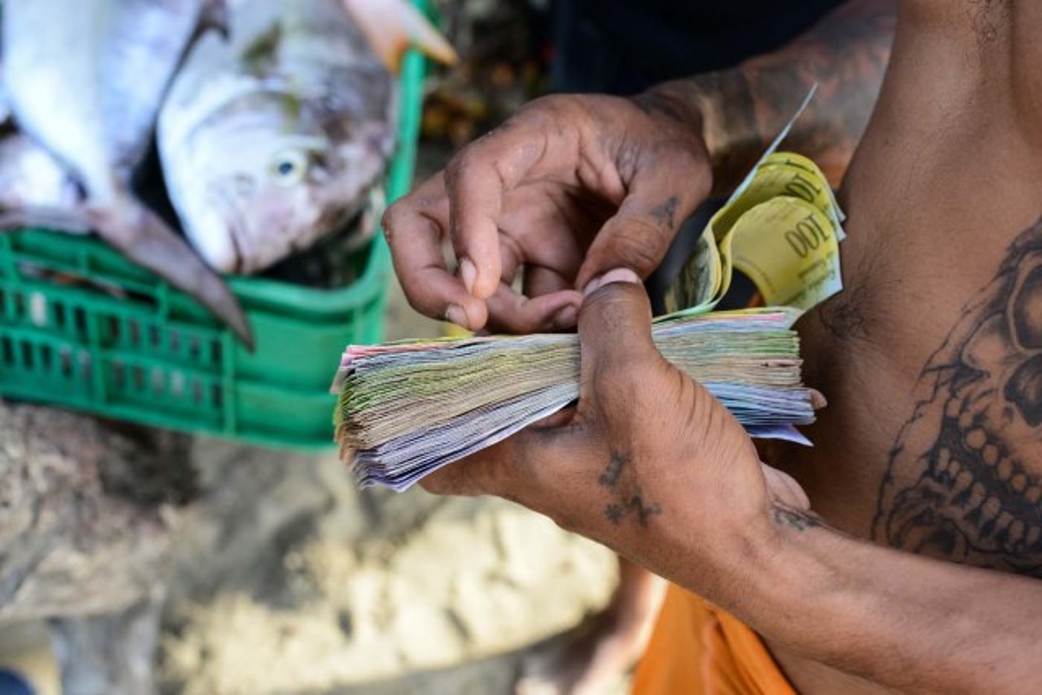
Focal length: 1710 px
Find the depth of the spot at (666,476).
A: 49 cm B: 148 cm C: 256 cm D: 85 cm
A

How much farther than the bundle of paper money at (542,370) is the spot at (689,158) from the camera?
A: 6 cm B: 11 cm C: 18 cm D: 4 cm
B

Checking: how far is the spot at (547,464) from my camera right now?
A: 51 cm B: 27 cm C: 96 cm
A

